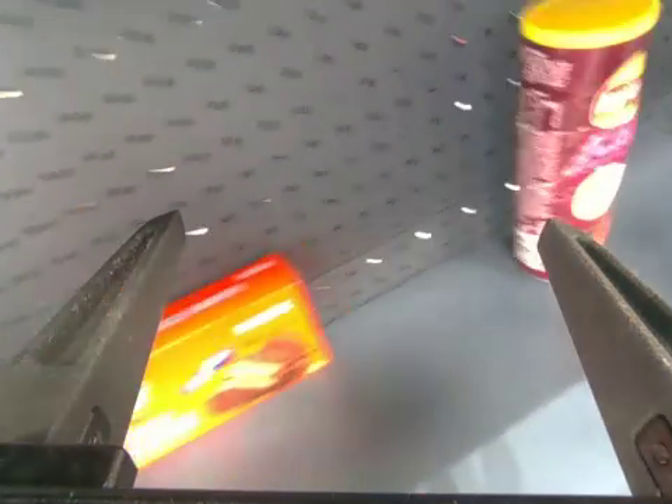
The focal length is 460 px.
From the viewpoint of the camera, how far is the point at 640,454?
3.35 inches

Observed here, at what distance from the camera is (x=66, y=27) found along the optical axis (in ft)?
0.703

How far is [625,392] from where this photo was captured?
0.091 m

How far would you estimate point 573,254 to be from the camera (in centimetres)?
11.0

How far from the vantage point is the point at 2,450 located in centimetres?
6.3
